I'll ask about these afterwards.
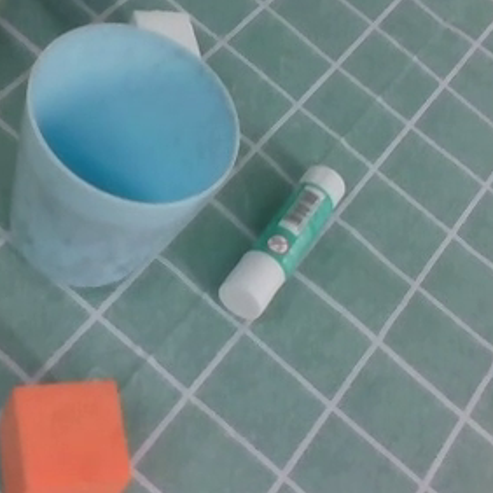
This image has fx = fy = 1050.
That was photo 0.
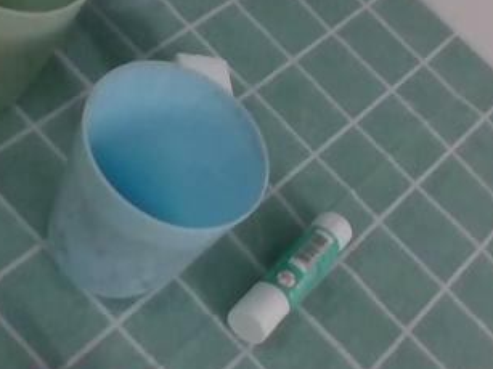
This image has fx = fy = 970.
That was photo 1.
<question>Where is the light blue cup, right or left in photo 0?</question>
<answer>Left.</answer>
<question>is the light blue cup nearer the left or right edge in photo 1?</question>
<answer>Left.</answer>
